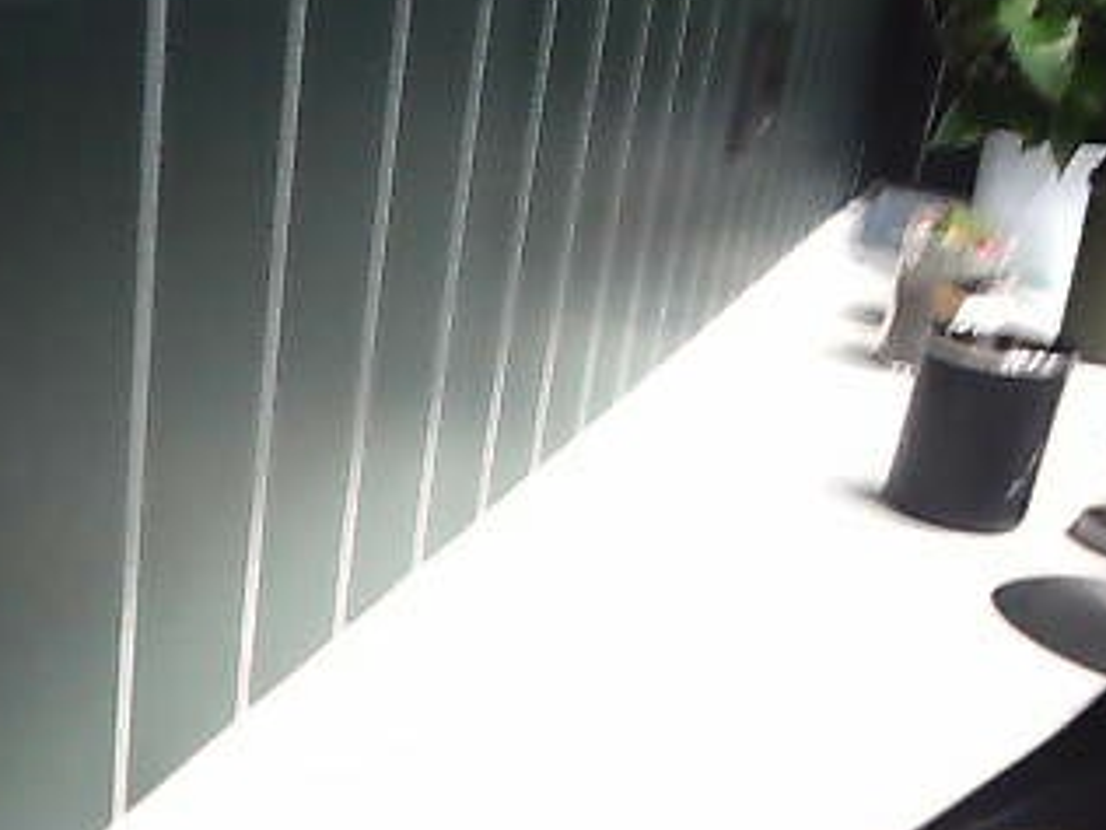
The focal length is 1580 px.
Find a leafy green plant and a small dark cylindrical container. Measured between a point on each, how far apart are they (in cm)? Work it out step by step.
Leafy green plant: at (1100, 33), depth ≈ 149.2 cm
Small dark cylindrical container: at (985, 393), depth ≈ 90.5 cm
Offset across the image ≈ 52.8 cm
Depth offset = 149.2 - 90.5 = 58.7 cm
Distance = √(offset across the image² + depth offset²) = √(52.8² + 58.7²) = 79.0 cm
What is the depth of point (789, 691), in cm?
73.0
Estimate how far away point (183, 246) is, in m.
0.422
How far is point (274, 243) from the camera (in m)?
0.470
